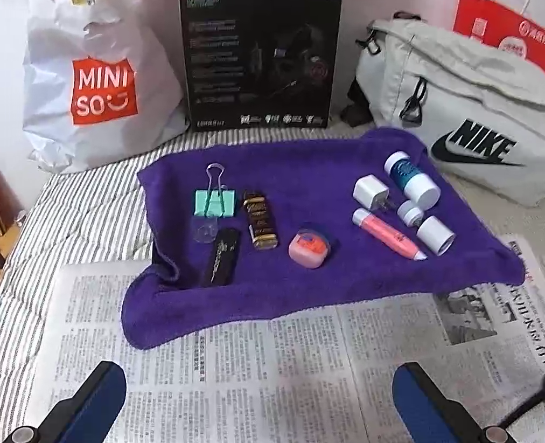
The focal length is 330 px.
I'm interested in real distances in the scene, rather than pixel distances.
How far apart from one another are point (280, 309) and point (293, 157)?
0.208 meters

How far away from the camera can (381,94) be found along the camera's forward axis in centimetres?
45.4

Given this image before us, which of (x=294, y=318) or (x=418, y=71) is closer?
(x=294, y=318)

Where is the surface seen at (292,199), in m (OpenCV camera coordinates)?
(0.022, -0.025, 0.371)

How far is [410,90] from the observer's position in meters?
0.398

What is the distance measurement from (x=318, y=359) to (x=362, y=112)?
41.9 centimetres

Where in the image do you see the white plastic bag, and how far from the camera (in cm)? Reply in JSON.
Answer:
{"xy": [92, 59], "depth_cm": 31.4}

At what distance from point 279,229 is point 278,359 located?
0.136 metres

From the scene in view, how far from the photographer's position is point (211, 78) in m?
0.434

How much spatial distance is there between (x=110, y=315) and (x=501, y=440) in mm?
290

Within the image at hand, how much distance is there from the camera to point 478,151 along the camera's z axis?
1.275 feet

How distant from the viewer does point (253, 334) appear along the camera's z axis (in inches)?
10.03

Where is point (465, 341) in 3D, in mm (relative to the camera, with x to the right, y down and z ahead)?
(176, 101, 248)

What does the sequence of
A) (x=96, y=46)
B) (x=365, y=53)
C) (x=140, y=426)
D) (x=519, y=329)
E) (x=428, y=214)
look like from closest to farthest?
(x=140, y=426) < (x=519, y=329) < (x=96, y=46) < (x=428, y=214) < (x=365, y=53)

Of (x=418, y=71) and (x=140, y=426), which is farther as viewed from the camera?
(x=418, y=71)

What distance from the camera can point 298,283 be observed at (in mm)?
249

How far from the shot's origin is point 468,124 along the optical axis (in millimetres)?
378

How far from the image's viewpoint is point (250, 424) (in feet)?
0.648

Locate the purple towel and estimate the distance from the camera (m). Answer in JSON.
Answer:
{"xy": [307, 285], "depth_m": 0.250}

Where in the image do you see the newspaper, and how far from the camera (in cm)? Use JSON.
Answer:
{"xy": [264, 436], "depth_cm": 19.1}
